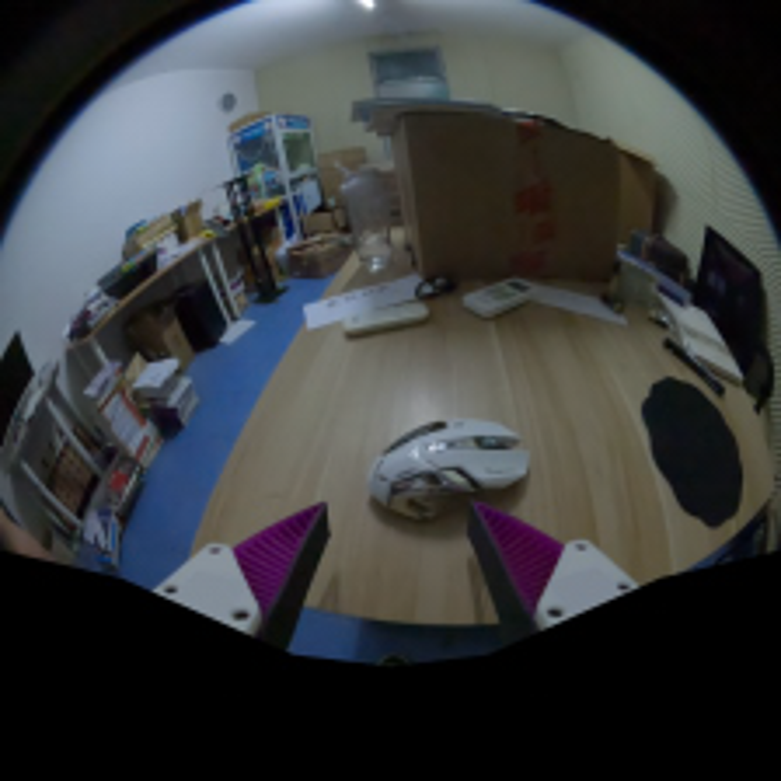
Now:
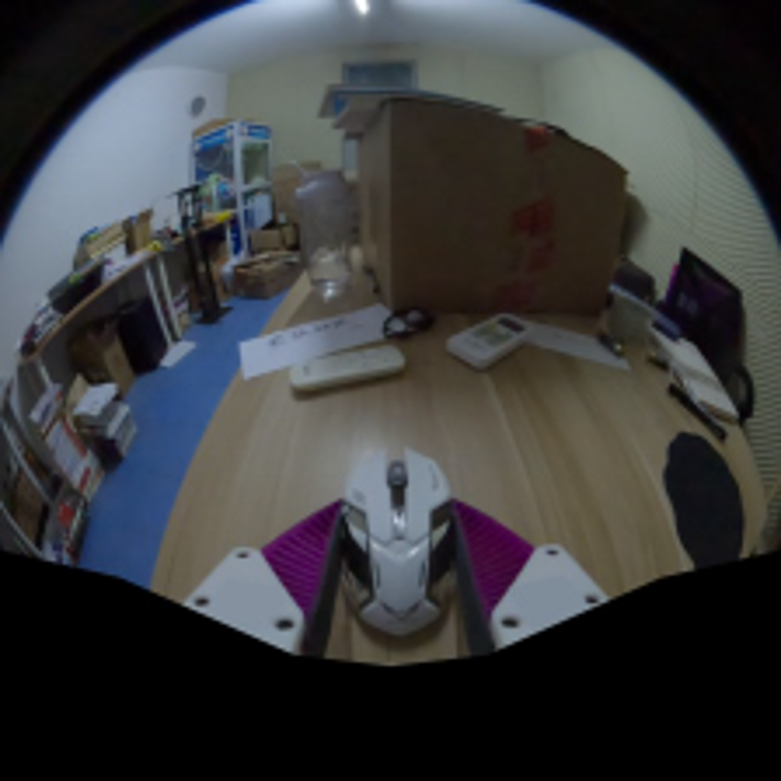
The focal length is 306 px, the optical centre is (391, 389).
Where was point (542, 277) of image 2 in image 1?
[548, 247]
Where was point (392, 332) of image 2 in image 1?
[422, 294]
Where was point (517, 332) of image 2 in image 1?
[522, 291]
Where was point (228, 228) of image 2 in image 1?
[279, 213]
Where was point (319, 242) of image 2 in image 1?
[363, 226]
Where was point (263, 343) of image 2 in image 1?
[321, 306]
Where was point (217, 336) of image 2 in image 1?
[275, 313]
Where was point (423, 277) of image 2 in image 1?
[446, 250]
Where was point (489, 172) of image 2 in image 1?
[491, 164]
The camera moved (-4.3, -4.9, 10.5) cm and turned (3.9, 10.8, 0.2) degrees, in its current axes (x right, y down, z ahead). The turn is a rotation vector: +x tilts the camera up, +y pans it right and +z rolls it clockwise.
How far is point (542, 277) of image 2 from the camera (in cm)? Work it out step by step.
Match in image 1: (548, 247)
Lens distortion: too large to triangulate
Estimated depth ≈ 40.6 cm
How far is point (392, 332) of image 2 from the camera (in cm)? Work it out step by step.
Match in image 1: (422, 294)
Lens distortion: small
Corrected for the turn = (422, 294) rotated by (-3.9, -10.8, -0.2) degrees = (364, 317)
Parallax in x = 364 − 392 = -28 px
Pixels from centre = 364 − 391 = -27 px
Depth = (focal length × move right − pixels from centre × move ahead) / parallax = (306 × (-4.3) − (-27) × 10.5) / (-28) = (-1315.8 − (-283.5)) / (-28) = -1032.3 / (-28) = 36.9 cm
